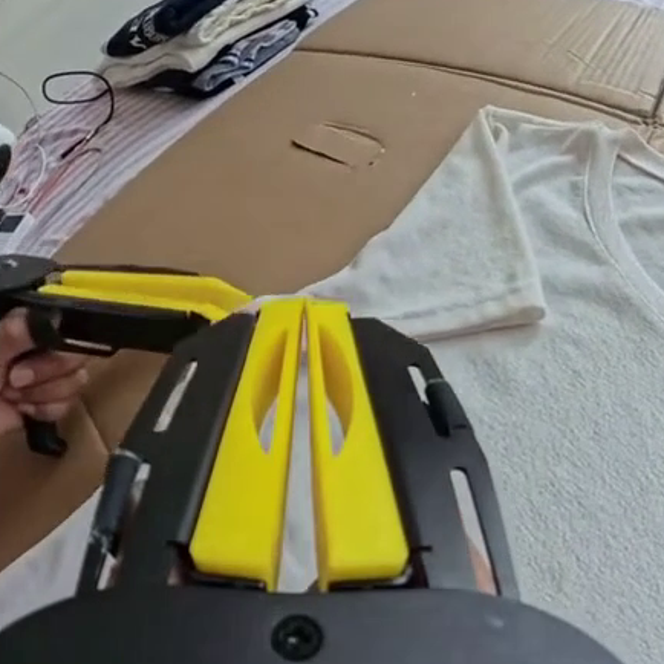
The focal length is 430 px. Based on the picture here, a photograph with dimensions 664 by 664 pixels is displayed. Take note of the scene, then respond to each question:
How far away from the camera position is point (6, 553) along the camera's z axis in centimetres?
33.7

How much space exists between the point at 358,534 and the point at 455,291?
28.3 cm

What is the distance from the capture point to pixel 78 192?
27.96 inches

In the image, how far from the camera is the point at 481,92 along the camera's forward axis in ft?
1.523

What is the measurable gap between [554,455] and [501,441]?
0.037 metres

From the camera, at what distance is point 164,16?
622 mm

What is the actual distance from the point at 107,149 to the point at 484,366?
0.842 metres

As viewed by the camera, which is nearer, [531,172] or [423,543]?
[423,543]

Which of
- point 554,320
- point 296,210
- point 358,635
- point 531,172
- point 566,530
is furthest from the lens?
point 296,210

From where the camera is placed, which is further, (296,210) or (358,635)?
(296,210)

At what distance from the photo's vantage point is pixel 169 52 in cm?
70.4

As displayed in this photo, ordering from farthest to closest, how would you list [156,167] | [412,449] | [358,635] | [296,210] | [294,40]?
[294,40] → [156,167] → [296,210] → [412,449] → [358,635]

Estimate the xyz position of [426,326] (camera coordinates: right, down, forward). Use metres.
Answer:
(0.071, -0.004, 0.320)

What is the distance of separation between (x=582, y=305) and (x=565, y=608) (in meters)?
0.207

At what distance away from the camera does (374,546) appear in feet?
0.213

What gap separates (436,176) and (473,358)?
0.192 meters

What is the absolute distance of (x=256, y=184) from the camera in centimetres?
50.6

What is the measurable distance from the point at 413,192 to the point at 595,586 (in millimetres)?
370

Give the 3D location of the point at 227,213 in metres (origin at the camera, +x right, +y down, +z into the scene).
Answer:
(-0.125, -0.143, 0.493)

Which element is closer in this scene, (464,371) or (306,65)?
(464,371)

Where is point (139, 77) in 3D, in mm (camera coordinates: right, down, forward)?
(-433, -585, 813)

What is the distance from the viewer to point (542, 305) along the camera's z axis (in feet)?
0.992

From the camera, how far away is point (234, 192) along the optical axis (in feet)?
1.681
